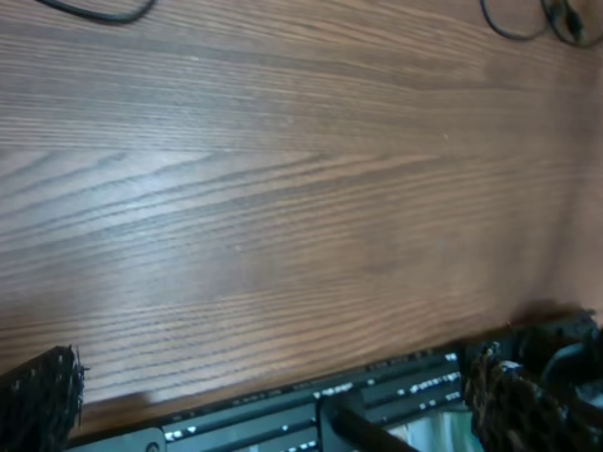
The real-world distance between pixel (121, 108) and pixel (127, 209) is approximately 7.8 centimetres.
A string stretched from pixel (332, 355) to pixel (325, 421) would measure 5.8 centimetres.
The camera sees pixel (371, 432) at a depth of 30.7 centimetres.
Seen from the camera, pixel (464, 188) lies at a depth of 47.7 centimetres.
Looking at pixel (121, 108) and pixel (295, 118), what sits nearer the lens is pixel (121, 108).
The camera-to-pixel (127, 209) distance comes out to 30.4 centimetres.
